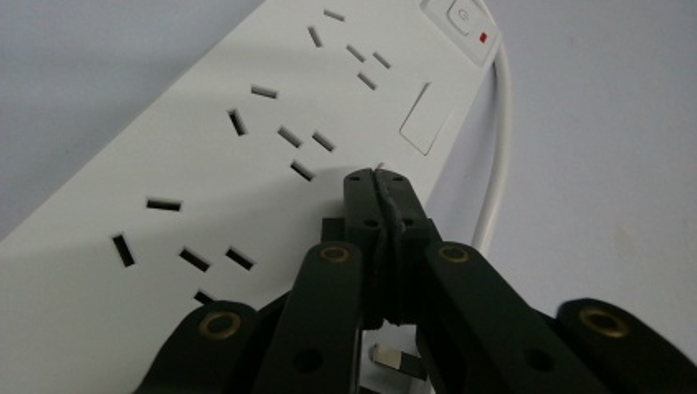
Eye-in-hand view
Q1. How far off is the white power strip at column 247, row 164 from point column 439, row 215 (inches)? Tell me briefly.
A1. About 3.7 inches.

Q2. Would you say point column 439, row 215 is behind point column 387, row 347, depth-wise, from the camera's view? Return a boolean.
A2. true

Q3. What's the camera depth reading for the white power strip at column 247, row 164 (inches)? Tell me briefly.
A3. It's 4.0 inches away.

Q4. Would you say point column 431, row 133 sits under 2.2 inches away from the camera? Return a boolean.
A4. false

